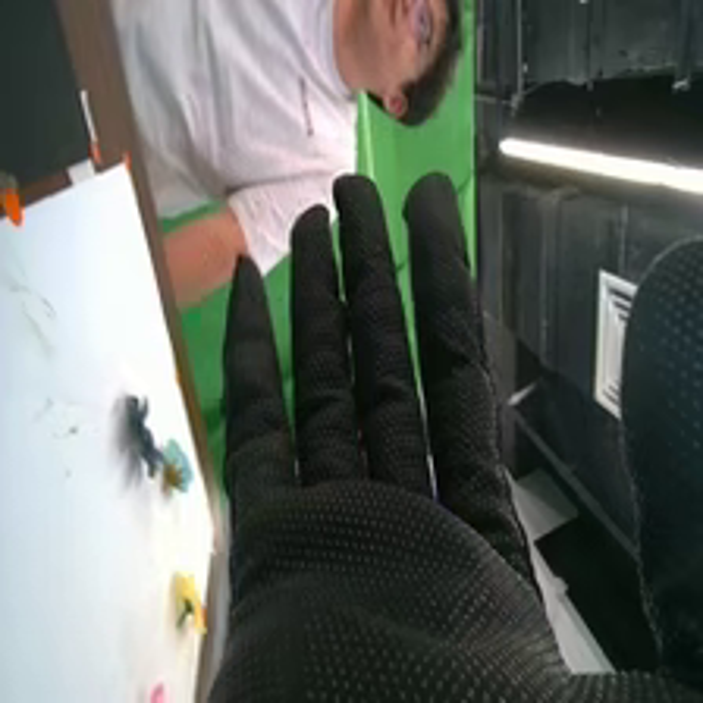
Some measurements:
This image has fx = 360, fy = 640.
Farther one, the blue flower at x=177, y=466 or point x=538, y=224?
Point x=538, y=224 is farther.
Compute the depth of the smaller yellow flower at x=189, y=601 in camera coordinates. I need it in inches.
Its depth is about 14.7 inches.
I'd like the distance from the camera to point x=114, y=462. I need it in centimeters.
The camera is 28.4 centimeters from point x=114, y=462.
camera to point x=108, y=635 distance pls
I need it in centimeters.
It's 24.7 centimeters away.
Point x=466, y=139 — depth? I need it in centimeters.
I'd say 119.3 centimeters.
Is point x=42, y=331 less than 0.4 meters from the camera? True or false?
True
